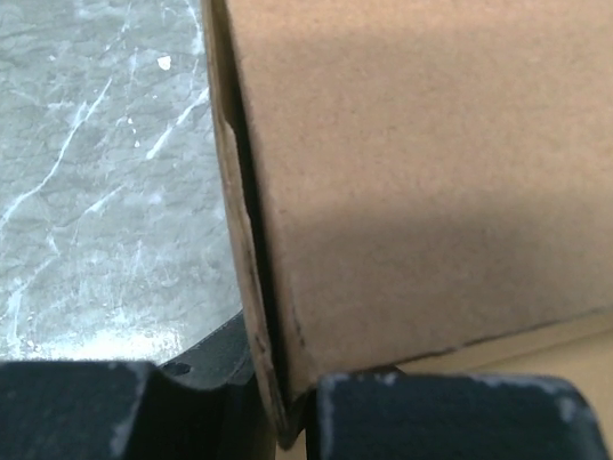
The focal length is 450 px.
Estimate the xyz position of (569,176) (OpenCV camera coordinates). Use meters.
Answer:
(0.041, -0.008, 0.069)

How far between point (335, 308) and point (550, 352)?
19.0 cm

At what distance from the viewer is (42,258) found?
0.230 metres

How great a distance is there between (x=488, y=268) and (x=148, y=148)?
0.237 metres

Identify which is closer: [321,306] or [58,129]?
[321,306]

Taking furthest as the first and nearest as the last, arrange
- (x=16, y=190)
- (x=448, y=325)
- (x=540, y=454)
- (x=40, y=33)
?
(x=40, y=33)
(x=16, y=190)
(x=448, y=325)
(x=540, y=454)

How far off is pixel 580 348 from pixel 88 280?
248 mm

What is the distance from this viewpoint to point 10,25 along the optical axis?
26.8 cm

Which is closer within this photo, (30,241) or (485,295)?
(485,295)

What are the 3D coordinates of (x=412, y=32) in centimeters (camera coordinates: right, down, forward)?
(1.9, -3.5, 7.8)

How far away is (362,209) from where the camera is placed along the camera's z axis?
2.79 inches

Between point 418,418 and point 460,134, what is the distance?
2.06 inches

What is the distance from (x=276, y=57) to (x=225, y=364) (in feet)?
0.178

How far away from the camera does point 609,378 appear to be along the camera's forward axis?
0.206m

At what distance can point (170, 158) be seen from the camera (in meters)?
0.265

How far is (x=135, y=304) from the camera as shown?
0.766ft

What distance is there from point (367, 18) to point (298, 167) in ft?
0.101

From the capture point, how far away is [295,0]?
3.22 inches

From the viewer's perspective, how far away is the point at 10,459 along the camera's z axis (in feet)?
0.099

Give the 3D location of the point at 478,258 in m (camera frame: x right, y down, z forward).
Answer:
(0.026, 0.004, 0.067)

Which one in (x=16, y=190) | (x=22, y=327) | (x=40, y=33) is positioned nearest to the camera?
(x=22, y=327)

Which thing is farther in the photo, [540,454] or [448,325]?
[448,325]

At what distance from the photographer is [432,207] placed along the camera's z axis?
0.070 metres
